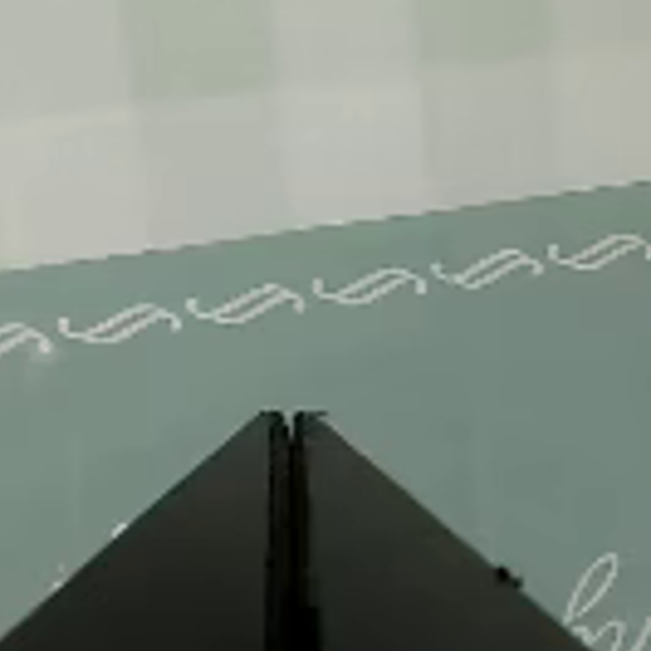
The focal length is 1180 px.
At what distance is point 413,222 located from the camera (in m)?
0.333

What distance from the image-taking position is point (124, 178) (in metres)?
0.313

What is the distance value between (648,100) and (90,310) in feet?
0.560

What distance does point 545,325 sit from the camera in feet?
1.135

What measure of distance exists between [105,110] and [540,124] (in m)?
0.123

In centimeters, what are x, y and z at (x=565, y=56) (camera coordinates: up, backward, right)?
(7.7, -33.3, 6.8)

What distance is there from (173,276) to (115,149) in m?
0.038

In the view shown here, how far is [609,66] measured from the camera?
1.105 feet

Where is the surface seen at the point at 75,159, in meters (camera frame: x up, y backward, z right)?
(0.044, -0.309, -0.066)

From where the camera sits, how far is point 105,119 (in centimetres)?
30.9

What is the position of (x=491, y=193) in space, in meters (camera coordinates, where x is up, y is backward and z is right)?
(0.038, -0.336, 0.048)

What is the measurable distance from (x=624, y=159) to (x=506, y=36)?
0.166 ft

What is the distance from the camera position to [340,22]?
318 millimetres

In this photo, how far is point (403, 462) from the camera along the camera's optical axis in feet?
1.126

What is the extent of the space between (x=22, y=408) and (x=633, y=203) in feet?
0.604

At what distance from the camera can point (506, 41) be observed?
32.9cm

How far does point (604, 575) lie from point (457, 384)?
7.8 cm

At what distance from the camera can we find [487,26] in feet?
1.073
